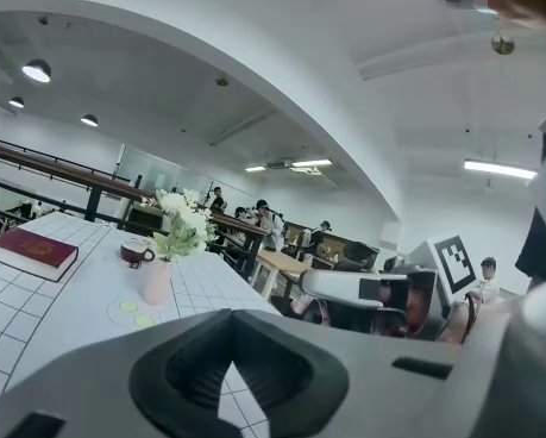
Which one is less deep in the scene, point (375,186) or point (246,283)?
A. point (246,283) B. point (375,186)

A

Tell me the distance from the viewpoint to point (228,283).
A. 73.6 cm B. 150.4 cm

A

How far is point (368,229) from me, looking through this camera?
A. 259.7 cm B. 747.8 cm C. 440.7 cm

C

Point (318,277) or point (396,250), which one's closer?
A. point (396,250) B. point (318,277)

B

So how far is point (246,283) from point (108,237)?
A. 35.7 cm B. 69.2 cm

B

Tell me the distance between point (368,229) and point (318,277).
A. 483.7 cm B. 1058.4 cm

A

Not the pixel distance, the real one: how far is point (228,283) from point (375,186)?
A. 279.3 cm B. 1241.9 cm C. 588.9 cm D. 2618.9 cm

A

